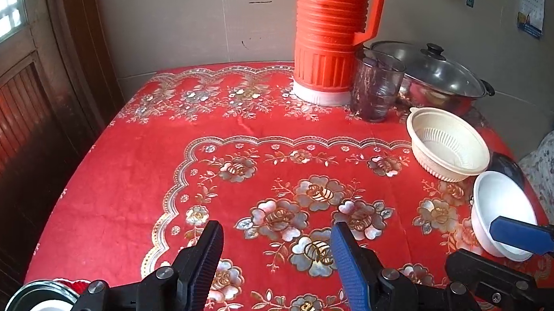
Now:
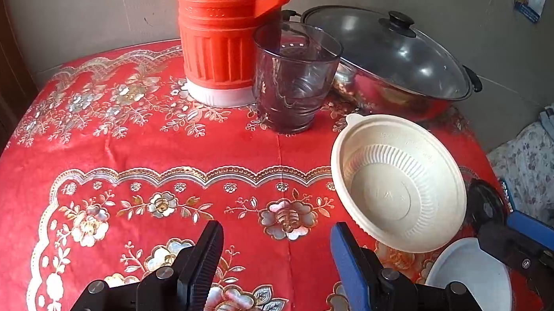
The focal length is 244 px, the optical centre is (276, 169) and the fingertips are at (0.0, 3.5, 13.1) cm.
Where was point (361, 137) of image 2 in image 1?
[420, 121]
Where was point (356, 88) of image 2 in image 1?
[411, 95]
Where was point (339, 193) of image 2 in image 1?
[418, 147]
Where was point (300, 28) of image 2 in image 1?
[375, 55]
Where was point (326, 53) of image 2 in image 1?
[394, 70]
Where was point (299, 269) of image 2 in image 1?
[397, 192]
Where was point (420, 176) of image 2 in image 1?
[458, 148]
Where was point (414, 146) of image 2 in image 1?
[454, 128]
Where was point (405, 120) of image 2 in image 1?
[446, 112]
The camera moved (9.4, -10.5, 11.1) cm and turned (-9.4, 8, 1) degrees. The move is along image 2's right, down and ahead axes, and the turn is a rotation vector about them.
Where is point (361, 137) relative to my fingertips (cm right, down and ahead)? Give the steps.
Match in image 1: (420, 121)
Lens distortion: too large to triangulate
Depth ≈ 23.2 cm
Right of the camera ≈ 8.5 cm
Down from the camera ≈ -3.2 cm
Offset = (right, down, depth) - fingertips = (8.5, -3.2, 23.2) - (0.0, 3.5, 13.1) = (8.5, -6.7, 10.1) cm
Between the fingers? no
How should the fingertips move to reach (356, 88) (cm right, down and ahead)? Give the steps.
Match in image 1: (411, 95)
Lens distortion: too large to triangulate
Depth ≈ 28.1 cm
Right of the camera ≈ 10.1 cm
Down from the camera ≈ -10.1 cm
Offset = (right, down, depth) - fingertips = (10.1, -10.1, 28.1) - (0.0, 3.5, 13.1) = (10.1, -13.6, 15.0) cm
Between the fingers? no
